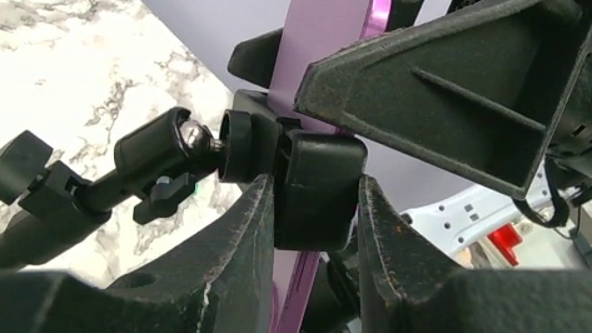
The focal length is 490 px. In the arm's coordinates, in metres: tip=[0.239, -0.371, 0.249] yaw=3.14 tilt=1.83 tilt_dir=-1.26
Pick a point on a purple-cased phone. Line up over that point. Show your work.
Purple-cased phone: pixel (338, 13)
Going straight down, the gripper lands at: (316, 187)
Offset right in the picture: about -0.029 m (measured parallel to the ground, though from here the point appears right of the landing spot)
Offset up in the picture: about 0.036 m
Picture right, in the arm's axes = (cos(yaw), sin(yaw)) = (cos(3.14), sin(3.14)) = (-1.000, 0.002)
Picture up, in the arm's axes = (-sin(yaw), cos(yaw)) = (-0.002, -1.000)
Move = offset right * picture right + offset up * picture up = -0.029 * (-1.000, 0.002) + 0.036 * (-0.002, -1.000) = (0.029, -0.036) m
Goal = tip + move = (0.239, -0.371) + (0.029, -0.036) = (0.268, -0.407) m
Length of the move = sqrt(0.029^2 + (-0.036)^2) = 0.046 m
Lined up before moving (within 0.02 m)? 0.046 >= 0.02, so no
